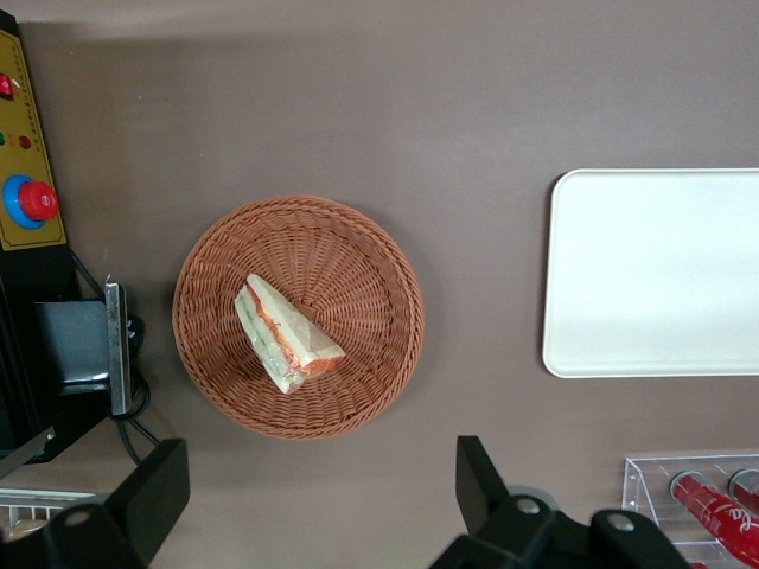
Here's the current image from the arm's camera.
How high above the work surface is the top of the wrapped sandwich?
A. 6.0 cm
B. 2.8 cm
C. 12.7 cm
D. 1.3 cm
C
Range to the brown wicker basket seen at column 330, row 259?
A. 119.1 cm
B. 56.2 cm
B
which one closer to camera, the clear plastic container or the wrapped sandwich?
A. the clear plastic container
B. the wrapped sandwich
B
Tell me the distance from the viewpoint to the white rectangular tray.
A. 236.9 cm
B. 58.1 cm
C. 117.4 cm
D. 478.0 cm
B
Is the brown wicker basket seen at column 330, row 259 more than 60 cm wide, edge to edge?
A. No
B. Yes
A
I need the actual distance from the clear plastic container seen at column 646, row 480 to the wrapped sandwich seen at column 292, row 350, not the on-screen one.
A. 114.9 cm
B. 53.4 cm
B
